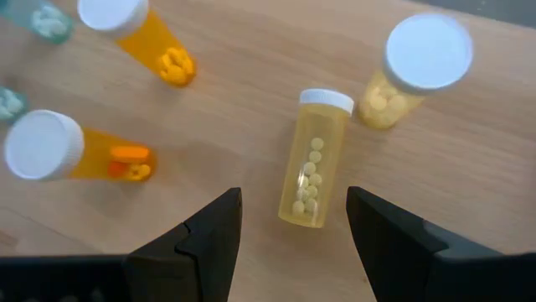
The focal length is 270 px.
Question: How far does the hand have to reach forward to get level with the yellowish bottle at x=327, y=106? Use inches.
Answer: Approx. 1.2 in.

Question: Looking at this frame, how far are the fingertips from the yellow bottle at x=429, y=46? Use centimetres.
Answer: The fingertips are 6.9 cm from the yellow bottle at x=429, y=46.

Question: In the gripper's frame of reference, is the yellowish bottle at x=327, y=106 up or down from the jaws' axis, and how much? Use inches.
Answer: The up/down offset of the yellowish bottle at x=327, y=106 from the tool axis, in gripper coordinates, is 1.2 in up.

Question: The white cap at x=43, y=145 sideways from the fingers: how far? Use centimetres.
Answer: About 9.4 cm to the left, I think.

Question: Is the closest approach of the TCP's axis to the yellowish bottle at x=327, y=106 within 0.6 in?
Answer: No

